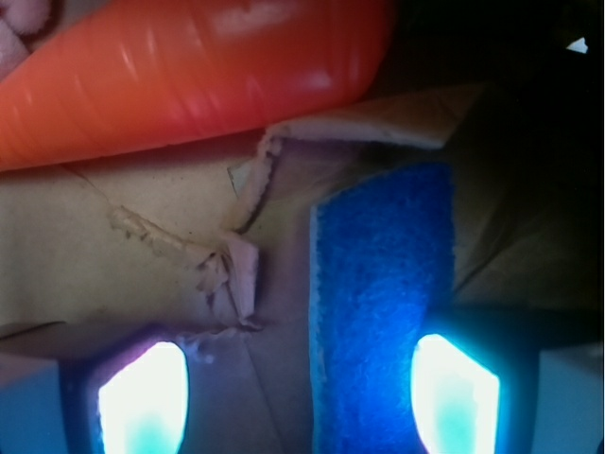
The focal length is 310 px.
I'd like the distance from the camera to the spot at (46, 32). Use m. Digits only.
0.065
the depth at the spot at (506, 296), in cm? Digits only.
6.8
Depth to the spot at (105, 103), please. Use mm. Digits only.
47
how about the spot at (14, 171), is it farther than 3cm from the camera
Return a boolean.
true
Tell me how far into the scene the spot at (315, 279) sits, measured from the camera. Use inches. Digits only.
2.8
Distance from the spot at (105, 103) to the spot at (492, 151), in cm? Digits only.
7.7
